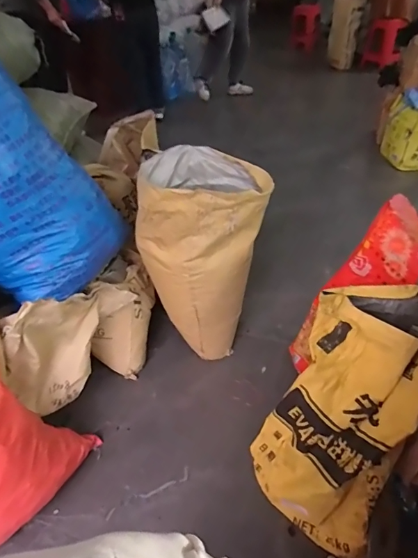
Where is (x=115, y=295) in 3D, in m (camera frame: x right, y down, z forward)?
(-0.288, 0.051, 1.237)

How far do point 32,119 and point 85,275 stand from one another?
0.419 meters

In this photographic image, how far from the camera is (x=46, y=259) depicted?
1.089m

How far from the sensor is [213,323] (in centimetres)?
134.7

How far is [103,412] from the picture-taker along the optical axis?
138.3cm

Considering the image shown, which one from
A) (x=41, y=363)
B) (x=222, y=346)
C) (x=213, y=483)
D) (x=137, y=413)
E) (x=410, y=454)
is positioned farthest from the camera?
(x=222, y=346)

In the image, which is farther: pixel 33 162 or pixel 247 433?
pixel 247 433

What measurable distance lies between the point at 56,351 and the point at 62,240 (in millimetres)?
327

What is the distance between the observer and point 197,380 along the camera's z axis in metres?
1.370

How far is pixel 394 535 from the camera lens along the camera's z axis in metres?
0.920

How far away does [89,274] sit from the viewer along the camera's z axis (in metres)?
1.180

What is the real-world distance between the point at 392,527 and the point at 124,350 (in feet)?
3.027

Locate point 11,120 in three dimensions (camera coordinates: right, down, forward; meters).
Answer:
(-0.465, -0.372, 0.973)

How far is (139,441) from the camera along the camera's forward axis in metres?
1.207

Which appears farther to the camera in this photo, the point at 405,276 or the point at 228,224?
the point at 228,224

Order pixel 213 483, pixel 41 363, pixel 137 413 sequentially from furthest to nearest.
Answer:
pixel 137 413, pixel 41 363, pixel 213 483

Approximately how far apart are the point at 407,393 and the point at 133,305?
88.9 centimetres

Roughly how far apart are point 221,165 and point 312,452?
87.1 cm

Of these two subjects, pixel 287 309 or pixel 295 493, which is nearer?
pixel 295 493

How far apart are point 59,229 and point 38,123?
267mm

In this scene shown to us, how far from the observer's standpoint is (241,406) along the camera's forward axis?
1310 millimetres

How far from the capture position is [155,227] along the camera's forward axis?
1.173 m

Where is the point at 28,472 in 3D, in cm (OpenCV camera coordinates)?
(-43.0, 46.2, 95.5)
